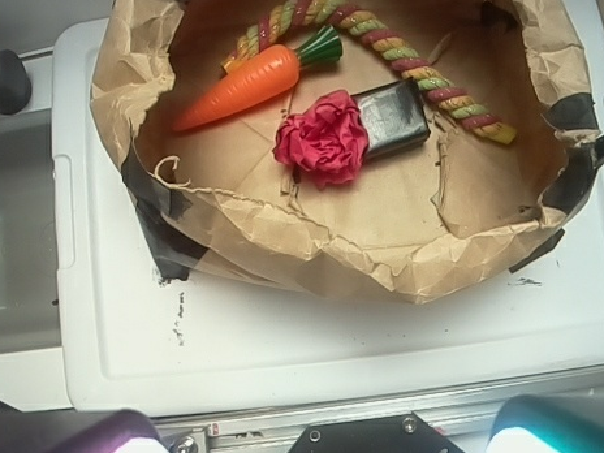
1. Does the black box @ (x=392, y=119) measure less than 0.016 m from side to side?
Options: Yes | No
No
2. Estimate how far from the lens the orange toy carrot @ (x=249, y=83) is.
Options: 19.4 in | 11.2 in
11.2 in
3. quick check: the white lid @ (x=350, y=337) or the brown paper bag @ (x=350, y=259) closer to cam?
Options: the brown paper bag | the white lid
the brown paper bag
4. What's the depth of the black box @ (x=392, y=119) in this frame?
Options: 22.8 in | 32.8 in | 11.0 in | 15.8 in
11.0 in
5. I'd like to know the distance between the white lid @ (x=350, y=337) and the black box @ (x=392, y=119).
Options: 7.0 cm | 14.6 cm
14.6 cm
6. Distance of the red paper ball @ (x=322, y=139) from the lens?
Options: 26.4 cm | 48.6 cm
26.4 cm
